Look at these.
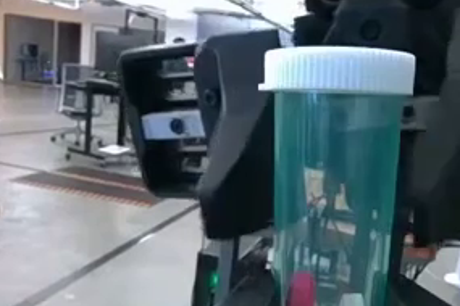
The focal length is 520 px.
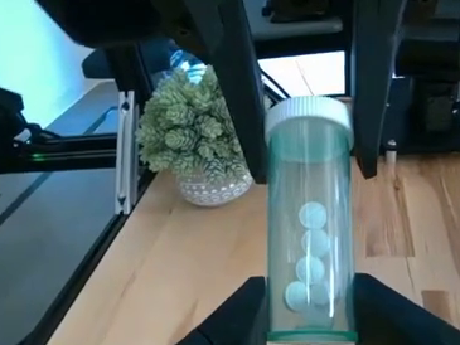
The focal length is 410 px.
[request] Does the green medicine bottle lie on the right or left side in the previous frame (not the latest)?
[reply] right
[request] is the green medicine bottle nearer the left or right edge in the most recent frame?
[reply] right
